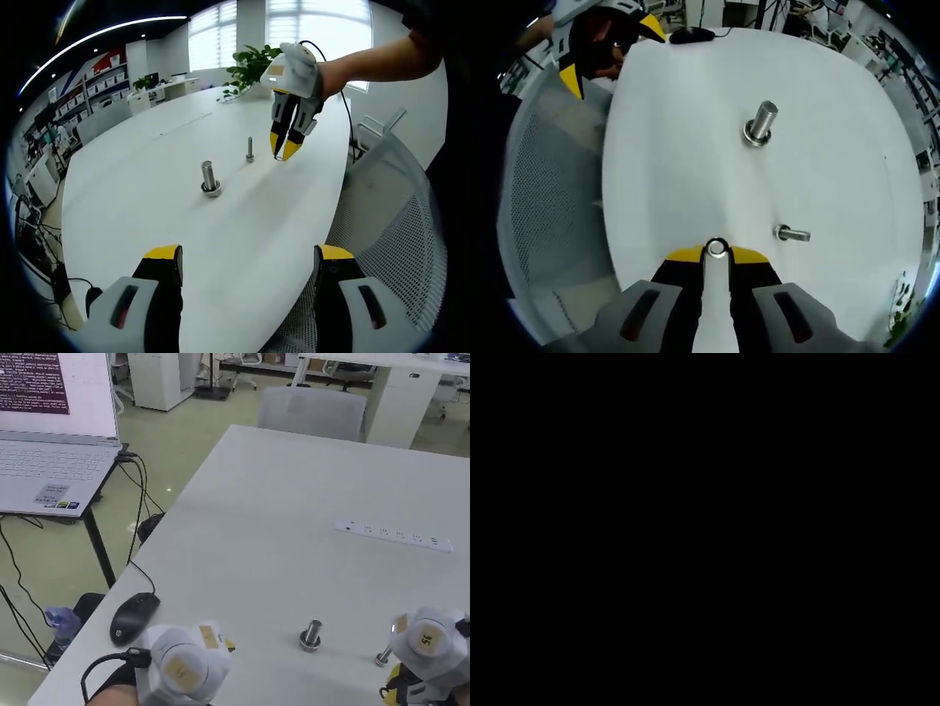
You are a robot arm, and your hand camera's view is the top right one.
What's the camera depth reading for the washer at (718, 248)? approx. 13.0 centimeters
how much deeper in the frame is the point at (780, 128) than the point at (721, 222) approx. 3.0 centimeters
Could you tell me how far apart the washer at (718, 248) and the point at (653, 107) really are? approx. 21.2 centimeters
